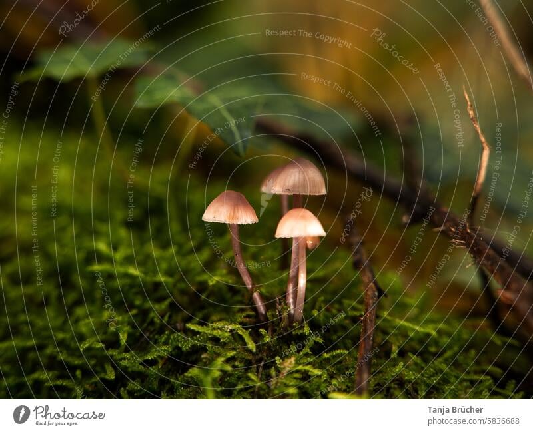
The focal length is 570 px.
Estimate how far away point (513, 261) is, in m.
0.213
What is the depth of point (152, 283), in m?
0.242
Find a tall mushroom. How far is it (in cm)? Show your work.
Position in the image: (297, 187)
Edges: (290, 312), (301, 158)
Apparent size = √((301 − 290)² + (312 − 158)²) = 154 px
Real size ≈ 5.3 cm
Distance = focal length × real size ÷ apparent size = 570 × 5.3 ÷ 154 = 19.6 cm
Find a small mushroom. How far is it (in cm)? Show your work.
Position in the image: (234, 218)
Edges: (223, 192), (262, 319)
Apparent size = √((262 − 223)² + (319 − 192)²) = 133 px
Real size ≈ 4.7 cm
Distance = focal length × real size ÷ apparent size = 570 × 4.7 ÷ 133 = 20.1 cm
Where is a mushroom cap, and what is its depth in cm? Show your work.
Position in the image: (230, 210)
Edges: (206, 208), (254, 211)
Apparent size = √((254 − 206)² + (211 − 208)²) = 48 px
Real size ≈ 1.7 cm
Distance = focal length × real size ÷ apparent size = 570 × 1.7 ÷ 48 = 20.2 cm
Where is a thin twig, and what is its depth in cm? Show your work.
Position in the image: (367, 314)
Edges: (354, 226), (366, 393)
Apparent size = √((366 − 354)² + (393 − 226)²) = 167 px
Real size ≈ 5.7 cm
Distance = focal length × real size ÷ apparent size = 570 × 5.7 ÷ 167 = 19.5 cm
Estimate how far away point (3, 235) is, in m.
0.284
